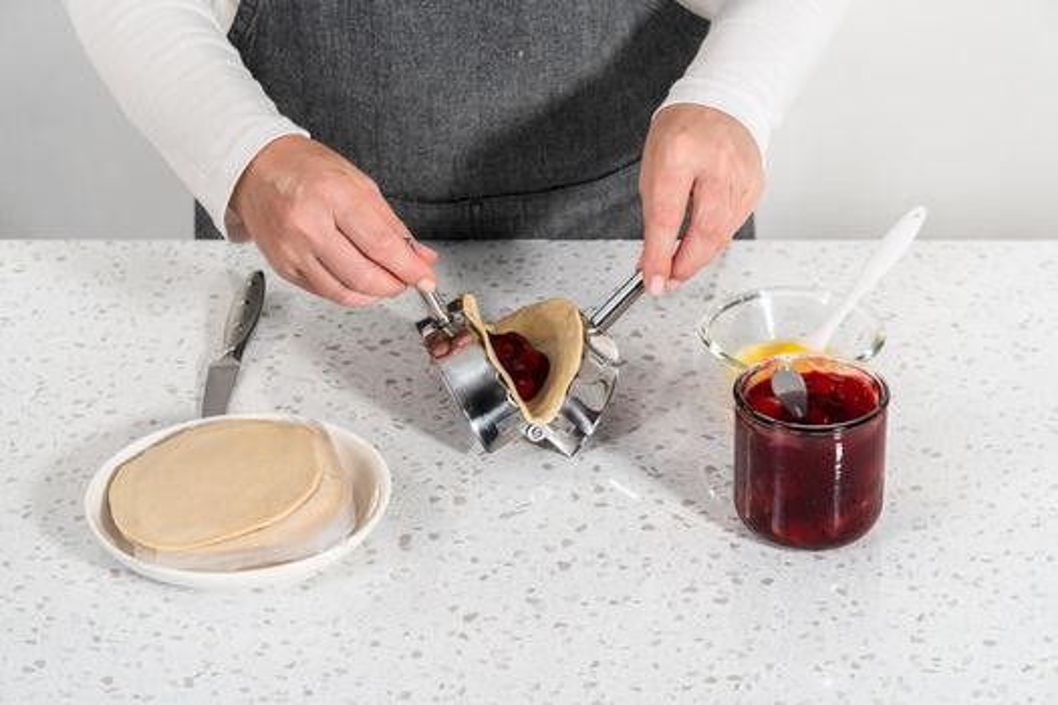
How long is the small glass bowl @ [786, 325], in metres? Approx. 0.134 m
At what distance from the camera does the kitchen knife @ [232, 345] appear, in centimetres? Approx. 202.1 cm
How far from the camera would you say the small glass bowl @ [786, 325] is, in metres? Approx. 2.011 m
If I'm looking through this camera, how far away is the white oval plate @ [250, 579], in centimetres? Approx. 174.9 cm
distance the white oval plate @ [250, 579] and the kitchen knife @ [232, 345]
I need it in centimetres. Approx. 31.4 cm
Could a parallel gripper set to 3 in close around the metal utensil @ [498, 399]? Nope
